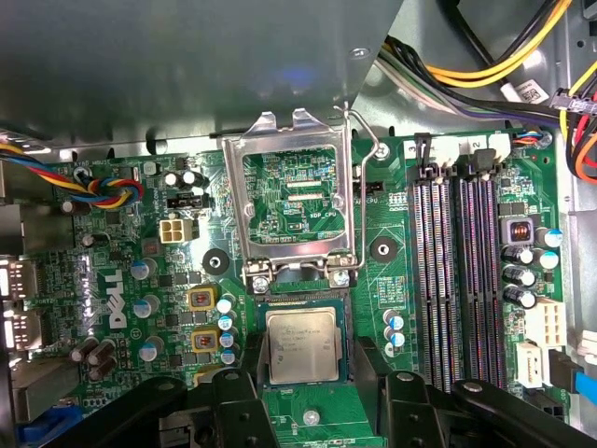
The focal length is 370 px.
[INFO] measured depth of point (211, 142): 17.2 centimetres.
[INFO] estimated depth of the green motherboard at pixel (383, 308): 16.6 centimetres.
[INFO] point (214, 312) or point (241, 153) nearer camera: Point (241, 153).
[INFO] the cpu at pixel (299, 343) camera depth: 16.0 centimetres.
